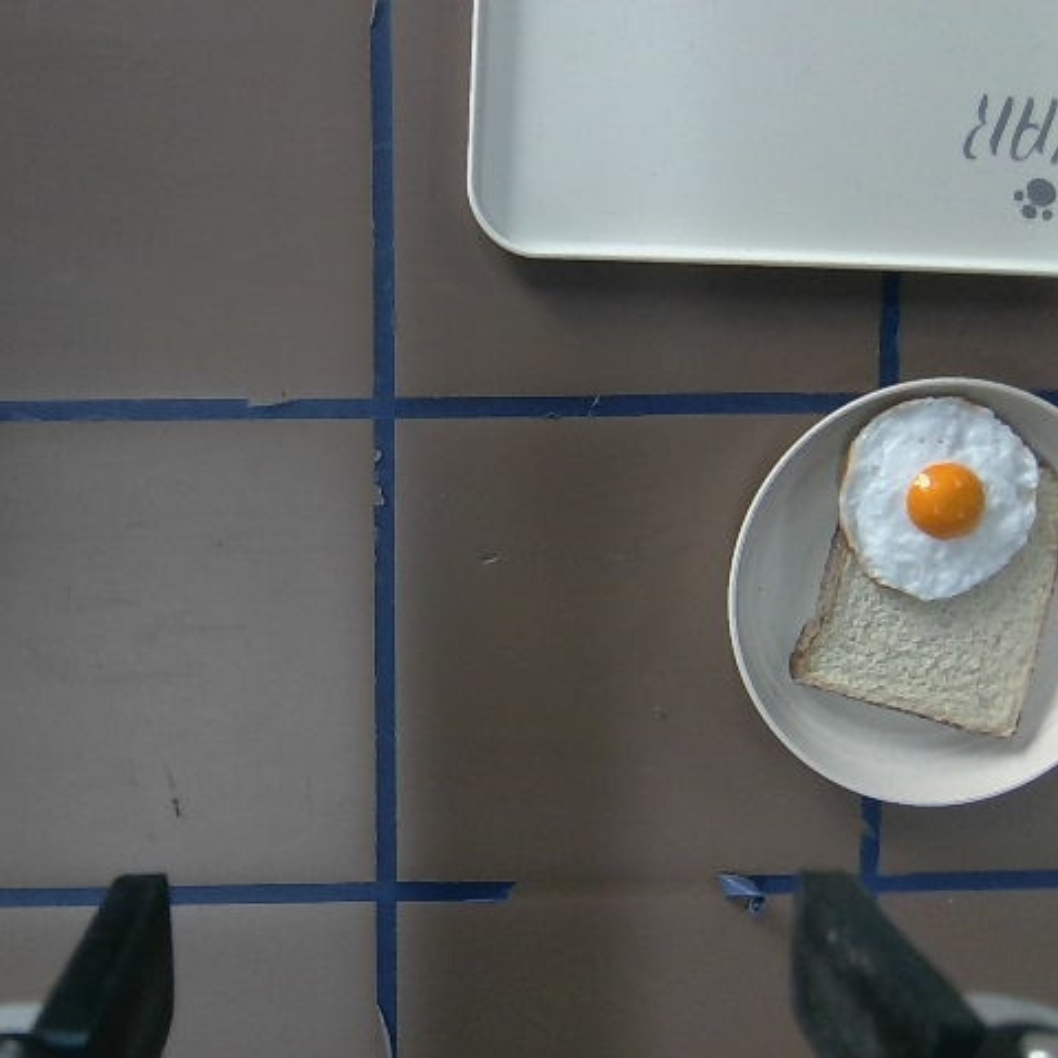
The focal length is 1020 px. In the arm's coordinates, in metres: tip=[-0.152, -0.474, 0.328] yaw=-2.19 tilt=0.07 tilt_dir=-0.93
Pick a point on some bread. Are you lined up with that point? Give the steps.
Bread: pixel (948, 660)
Spot straight below the gripper: (411, 620)
Gap right in the image ≈ 0.250 m
Gap up in the image ≈ -0.022 m
Image right, in the arm's axes = (cos(yaw), sin(yaw)) = (cos(-2.19), sin(-2.19)) = (-0.580, -0.814)
Image up, in the arm's axes = (-sin(yaw), cos(yaw)) = (0.814, -0.580)
Move = gap right * image right + gap up * image up = 0.250 * (-0.580, -0.814) + (-0.022) * (0.814, -0.580) = (-0.163, -0.191) m
Goal = tip + move = (-0.152, -0.474) + (-0.163, -0.191) = (-0.315, -0.665) m
Distance to move = sqrt((-0.163)^2 + (-0.191)^2) = 0.251 m
Lined up (within 0.02 m)? 0.251 >= 0.02, so no
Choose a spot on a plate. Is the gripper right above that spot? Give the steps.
Plate: pixel (876, 750)
Spot straight below the gripper: (411, 620)
Gap right in the image ≈ 0.220 m
Gap up in the image ≈ -0.066 m
Image right, in the arm's axes = (cos(yaw), sin(yaw)) = (cos(-2.19), sin(-2.19)) = (-0.580, -0.814)
Image up, in the arm's axes = (-sin(yaw), cos(yaw)) = (0.814, -0.580)
Move = gap right * image right + gap up * image up = 0.220 * (-0.580, -0.814) + (-0.066) * (0.814, -0.580) = (-0.181, -0.141) m
Goal = tip + move = (-0.152, -0.474) + (-0.181, -0.141) = (-0.333, -0.615) m
Distance to move = sqrt((-0.181)^2 + (-0.141)^2) = 0.229 m
Lined up (within 0.02 m)? 0.229 >= 0.02, so no
